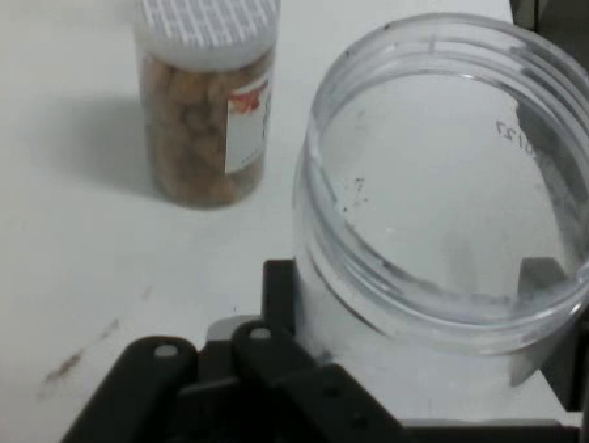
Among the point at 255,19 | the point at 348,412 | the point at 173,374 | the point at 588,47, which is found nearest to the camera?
the point at 348,412

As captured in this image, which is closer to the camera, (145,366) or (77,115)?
(145,366)

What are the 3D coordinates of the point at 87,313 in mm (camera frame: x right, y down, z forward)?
(-98, 44, 376)

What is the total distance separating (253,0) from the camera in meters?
0.334

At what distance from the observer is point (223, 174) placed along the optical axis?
15.47 inches

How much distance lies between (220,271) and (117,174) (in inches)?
3.21

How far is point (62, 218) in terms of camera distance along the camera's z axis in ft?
1.327

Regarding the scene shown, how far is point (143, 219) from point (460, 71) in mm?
268

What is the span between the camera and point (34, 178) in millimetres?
417

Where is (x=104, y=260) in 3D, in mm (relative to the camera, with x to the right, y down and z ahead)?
(-95, 19, 393)

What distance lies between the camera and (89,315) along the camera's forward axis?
1.233 feet

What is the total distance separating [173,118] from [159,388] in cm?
24.9

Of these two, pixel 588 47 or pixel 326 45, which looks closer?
pixel 326 45

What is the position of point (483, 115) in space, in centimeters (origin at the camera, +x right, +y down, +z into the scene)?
(4.1, -2.3, 17.2)

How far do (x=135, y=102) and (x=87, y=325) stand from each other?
5.60 inches

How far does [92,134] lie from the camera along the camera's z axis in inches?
17.21

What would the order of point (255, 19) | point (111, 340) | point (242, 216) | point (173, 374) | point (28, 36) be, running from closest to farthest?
point (173, 374) < point (255, 19) < point (111, 340) < point (242, 216) < point (28, 36)

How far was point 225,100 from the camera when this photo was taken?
1.146 feet

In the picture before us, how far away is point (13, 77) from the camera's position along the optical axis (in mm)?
454

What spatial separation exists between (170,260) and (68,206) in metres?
0.062

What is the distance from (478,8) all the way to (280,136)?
0.178 metres

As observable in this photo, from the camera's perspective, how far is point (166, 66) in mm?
337

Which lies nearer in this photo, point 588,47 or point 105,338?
point 105,338
